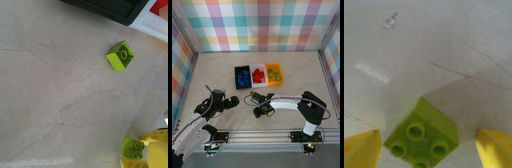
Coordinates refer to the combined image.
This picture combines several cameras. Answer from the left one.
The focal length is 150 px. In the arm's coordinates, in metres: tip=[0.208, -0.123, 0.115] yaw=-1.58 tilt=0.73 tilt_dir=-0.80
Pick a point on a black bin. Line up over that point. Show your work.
Black bin: at (109, 7)
Where the gripper would land: (24, 126)
Error right in the image ~ 0.100 m
Error up in the image ~ 0.151 m
Image right, in the arm's axes = (cos(yaw), sin(yaw)) = (cos(-1.58), sin(-1.58)) = (-0.009, -1.000)
Image up, in the arm's axes = (-sin(yaw), cos(yaw)) = (1.000, -0.009)
Move = error right * image right + error up * image up = 0.100 * (-0.009, -1.000) + 0.151 * (1.000, -0.009) = (0.150, -0.101) m
Goal = tip + move = (0.208, -0.123) + (0.150, -0.101) = (0.358, -0.224) m
Distance to move = sqrt(0.150**2 + (-0.101)**2) = 0.181 m
Lined up already (within 0.02 m)? 0.181 >= 0.02, so no
